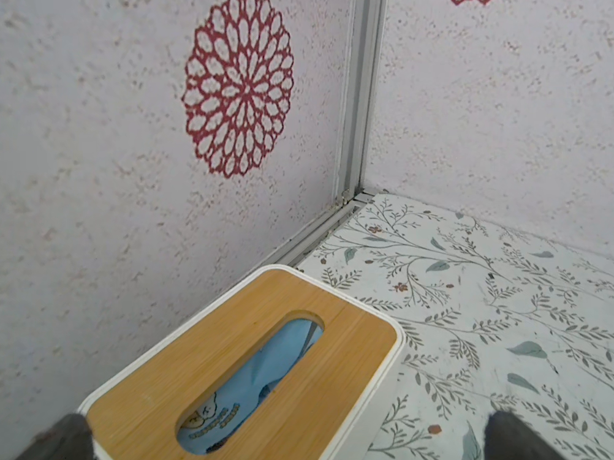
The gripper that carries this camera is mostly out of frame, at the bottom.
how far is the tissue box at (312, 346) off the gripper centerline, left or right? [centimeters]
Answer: Right by 1.5 cm.
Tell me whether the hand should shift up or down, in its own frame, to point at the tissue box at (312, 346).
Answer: Down.
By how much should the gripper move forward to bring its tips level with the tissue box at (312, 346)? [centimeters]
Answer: 13.9 cm.
